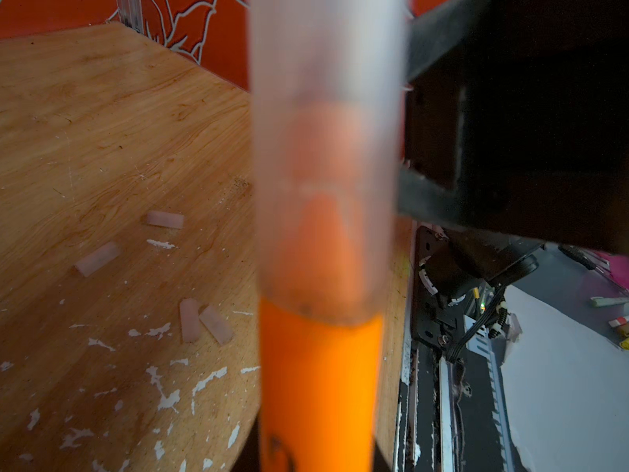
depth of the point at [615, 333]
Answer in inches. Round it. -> around 19 inches
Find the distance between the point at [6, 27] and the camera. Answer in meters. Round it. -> around 0.40 meters
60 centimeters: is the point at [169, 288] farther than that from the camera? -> no
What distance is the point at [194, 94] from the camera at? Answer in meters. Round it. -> around 0.47 meters
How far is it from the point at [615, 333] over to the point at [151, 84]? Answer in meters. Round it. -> around 0.89 meters
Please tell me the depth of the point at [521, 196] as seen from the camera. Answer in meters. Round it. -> around 0.08 meters
